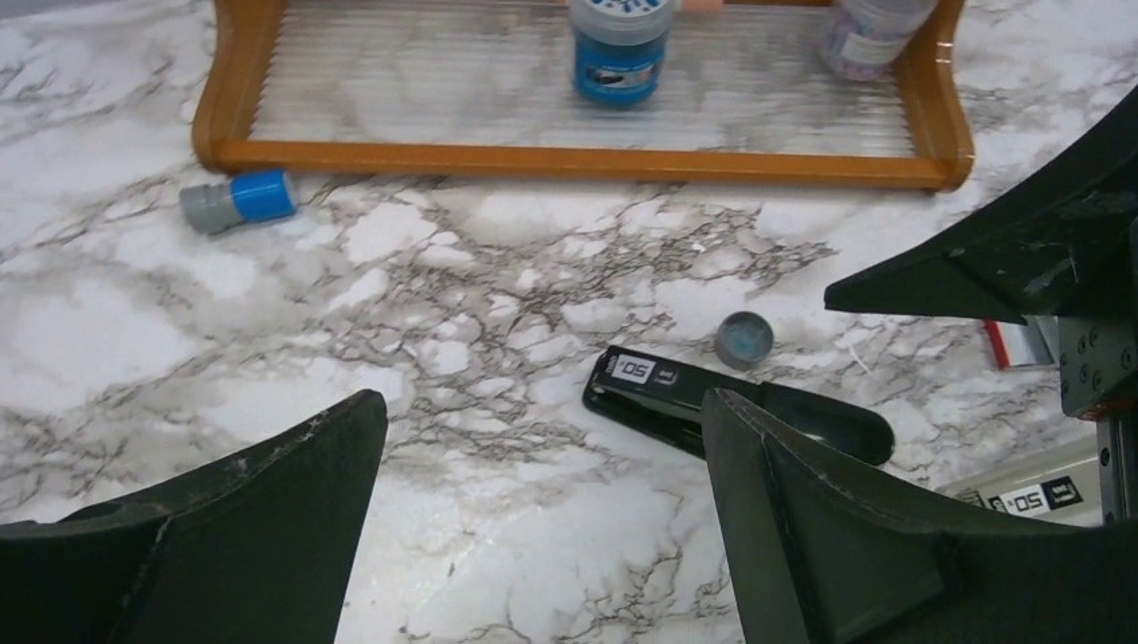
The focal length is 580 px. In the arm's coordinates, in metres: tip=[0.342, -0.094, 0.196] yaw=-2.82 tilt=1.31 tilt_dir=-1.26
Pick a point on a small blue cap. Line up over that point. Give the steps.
Small blue cap: at (262, 191)
Spot straight below the gripper: (548, 505)
Gap right in the image ≈ -0.177 m
Gap up in the image ≈ 0.182 m
Image right, in the arm's axes = (cos(yaw), sin(yaw)) = (cos(-2.82), sin(-2.82)) = (-0.949, -0.316)
Image up, in the arm's axes = (-sin(yaw), cos(yaw)) = (0.316, -0.949)
Move = gap right · image right + gap up · image up = -0.177 · (-0.949, -0.316) + 0.182 · (0.316, -0.949) = (0.225, -0.117) m
New position = tip + move = (0.342, -0.094) + (0.225, -0.117) = (0.567, -0.211) m
Distance to move = √(0.225² + (-0.117)²) = 0.254 m
Lined up before moving (within 0.02 m)? 0.254 ≥ 0.02, so no
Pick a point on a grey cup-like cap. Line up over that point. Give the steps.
Grey cup-like cap: at (745, 336)
Spot straight below the gripper: (548, 505)
Gap right in the image ≈ 0.117 m
Gap up in the image ≈ 0.096 m
Image right, in the arm's axes = (cos(yaw), sin(yaw)) = (cos(-2.82), sin(-2.82)) = (-0.949, -0.316)
Image up, in the arm's axes = (-sin(yaw), cos(yaw)) = (0.316, -0.949)
Move = gap right · image right + gap up · image up = 0.117 · (-0.949, -0.316) + 0.096 · (0.316, -0.949) = (-0.081, -0.128) m
New position = tip + move = (0.342, -0.094) + (-0.081, -0.128) = (0.261, -0.222) m
Distance to move = √((-0.081)² + (-0.128)²) = 0.151 m
Lined up before moving (within 0.02 m)? 0.151 ≥ 0.02, so no
